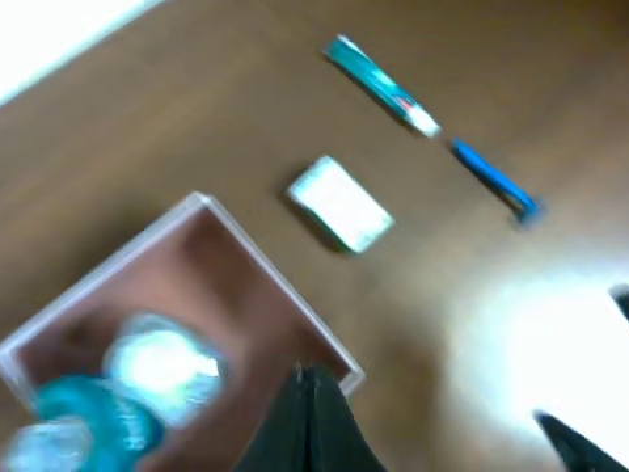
Prompt: Distance between point (440, 226) and point (368, 438) please
I need it in inches.
Response: 8.9 inches

Prompt: What's the distance from my viewpoint to point (468, 445)? I need it in inches.
Response: 16.0 inches

Prompt: Work out how far point (468, 445) is from point (419, 416). I need it in inches.
Response: 2.1 inches

